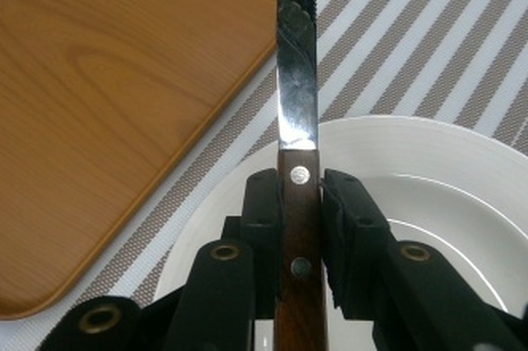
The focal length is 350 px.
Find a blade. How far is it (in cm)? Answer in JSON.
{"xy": [295, 27], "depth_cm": 10.9}
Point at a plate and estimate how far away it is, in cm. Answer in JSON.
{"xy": [468, 199], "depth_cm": 16.7}
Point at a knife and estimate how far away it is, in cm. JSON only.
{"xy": [299, 329], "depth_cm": 9.1}
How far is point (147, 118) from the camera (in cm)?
21.1
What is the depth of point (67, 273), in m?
0.186
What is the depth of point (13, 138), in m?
0.210
